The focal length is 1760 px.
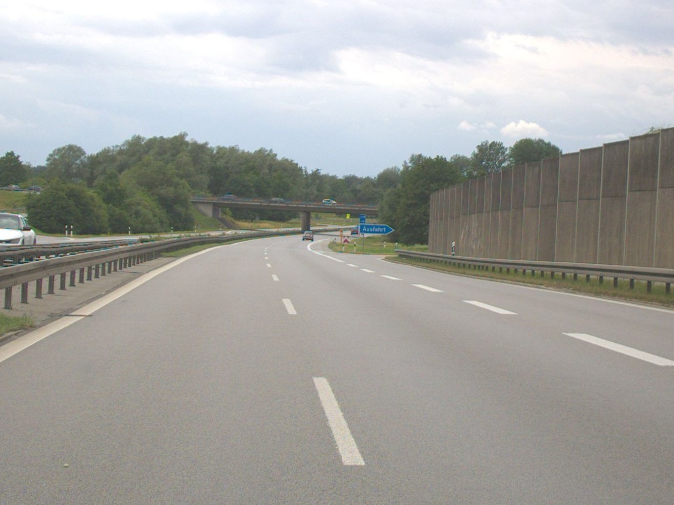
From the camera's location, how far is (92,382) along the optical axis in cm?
1664

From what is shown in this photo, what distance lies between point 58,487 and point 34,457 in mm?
1436

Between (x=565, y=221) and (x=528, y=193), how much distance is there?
1088cm

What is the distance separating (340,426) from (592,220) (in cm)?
4827

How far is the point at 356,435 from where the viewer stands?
12758 millimetres

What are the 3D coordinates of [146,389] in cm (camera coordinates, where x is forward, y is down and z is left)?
(1607, 124, 174)

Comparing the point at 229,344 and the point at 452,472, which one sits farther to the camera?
the point at 229,344

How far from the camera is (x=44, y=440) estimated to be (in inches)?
484

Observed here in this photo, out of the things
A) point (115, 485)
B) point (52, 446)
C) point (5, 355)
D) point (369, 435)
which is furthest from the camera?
point (5, 355)

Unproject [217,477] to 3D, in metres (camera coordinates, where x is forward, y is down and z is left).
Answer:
(10.72, 1.36, 0.73)

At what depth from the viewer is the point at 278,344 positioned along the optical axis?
2228 centimetres

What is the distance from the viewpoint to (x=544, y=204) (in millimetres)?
71593

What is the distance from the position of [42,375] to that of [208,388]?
189 centimetres

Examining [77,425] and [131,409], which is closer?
[77,425]

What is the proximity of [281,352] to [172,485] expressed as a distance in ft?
33.8

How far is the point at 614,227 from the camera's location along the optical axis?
187 feet

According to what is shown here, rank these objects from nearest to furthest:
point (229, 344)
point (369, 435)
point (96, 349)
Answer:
point (369, 435)
point (96, 349)
point (229, 344)

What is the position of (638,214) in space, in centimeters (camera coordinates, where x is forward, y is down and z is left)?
(5335, -113, -913)

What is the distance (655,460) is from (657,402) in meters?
4.08

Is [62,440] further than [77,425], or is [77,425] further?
[77,425]

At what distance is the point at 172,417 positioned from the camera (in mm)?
13864

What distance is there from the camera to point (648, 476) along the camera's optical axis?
10.9 meters

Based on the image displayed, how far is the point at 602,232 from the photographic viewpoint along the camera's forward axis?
193ft
